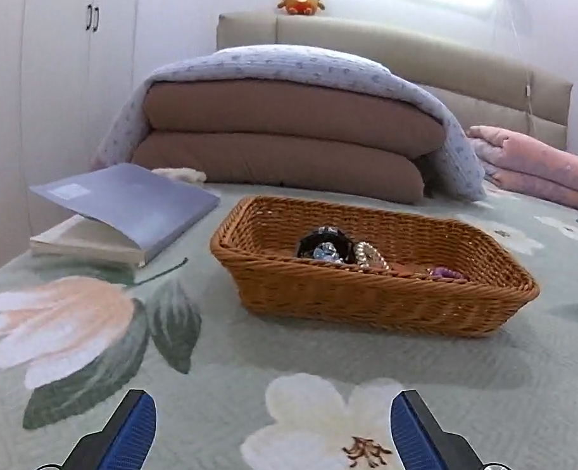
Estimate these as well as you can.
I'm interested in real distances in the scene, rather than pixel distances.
How distant is the spot at [556, 83] from the spot at [424, 113]? Reply in plain English.
As the crow flies, the spot at [424, 113] to the spot at [556, 83] is 156 cm.

From where this photo was taken, how far away is the spot at [401, 377]? Reply in plain English.
The spot at [401, 377] has a depth from the camera of 27 cm.

i need the depth for the spot at [93, 36]
Reply in plain English.
The distance from the camera to the spot at [93, 36] comes out to 146 cm.

Give me the direct distance from the spot at [401, 377] to the spot at [217, 20]. Reply in plain English.
Straight-line distance, the spot at [401, 377] to the spot at [217, 20]: 207 cm.

From this vantage point, how far off is the spot at [80, 5]? Reply in plain English.
From where the picture was taken, the spot at [80, 5] is about 130 cm away.

What is the distance between the camera and the spot at [543, 375]? Reply in plain English.
Relative to the camera, the spot at [543, 375] sits at a depth of 27 cm.

I'd like the distance from the camera to the spot at [217, 20]. Reply in plain English.
From the lens, the spot at [217, 20] is about 184 cm away.

Please tell me whether the spot at [424, 113] or the spot at [556, 83] is farther from the camera. Reply in plain English.
Of the pair the spot at [424, 113] and the spot at [556, 83], the one farther out is the spot at [556, 83].

